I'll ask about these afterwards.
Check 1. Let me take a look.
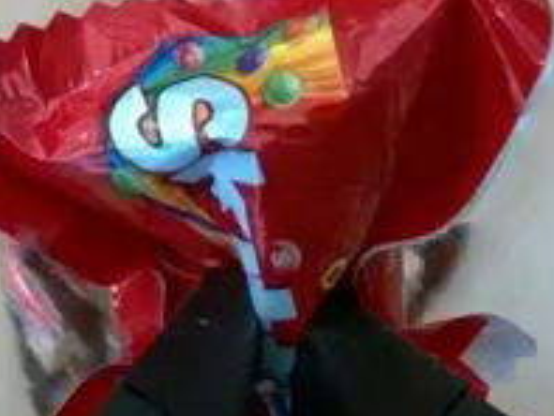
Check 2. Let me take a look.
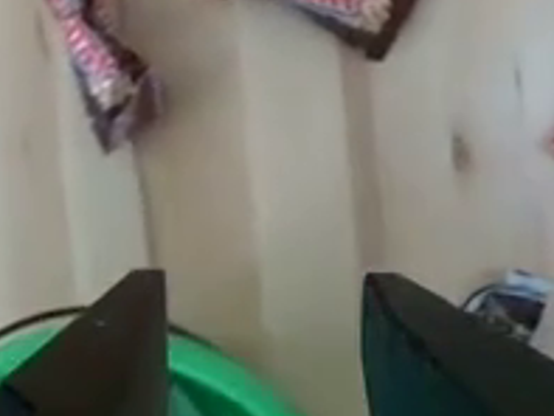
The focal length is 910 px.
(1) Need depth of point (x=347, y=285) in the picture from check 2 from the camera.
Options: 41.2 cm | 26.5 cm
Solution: 41.2 cm
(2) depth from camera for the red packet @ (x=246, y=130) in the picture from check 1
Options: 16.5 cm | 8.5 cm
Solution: 8.5 cm
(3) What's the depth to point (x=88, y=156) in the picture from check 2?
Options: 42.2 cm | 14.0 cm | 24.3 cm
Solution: 42.2 cm
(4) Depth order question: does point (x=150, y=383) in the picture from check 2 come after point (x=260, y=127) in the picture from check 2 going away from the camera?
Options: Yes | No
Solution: No
